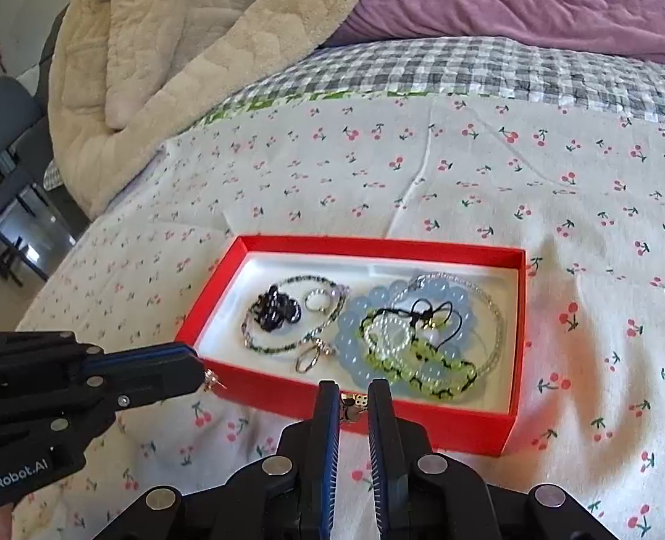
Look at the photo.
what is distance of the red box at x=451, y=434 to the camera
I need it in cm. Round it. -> 15 centimeters
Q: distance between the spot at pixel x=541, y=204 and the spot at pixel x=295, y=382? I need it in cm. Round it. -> 21 centimeters
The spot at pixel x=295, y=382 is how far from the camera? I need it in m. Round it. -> 0.16 meters
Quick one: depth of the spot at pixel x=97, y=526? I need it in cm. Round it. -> 18 centimeters
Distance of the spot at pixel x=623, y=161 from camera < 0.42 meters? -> yes
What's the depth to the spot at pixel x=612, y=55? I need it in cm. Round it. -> 36 centimeters
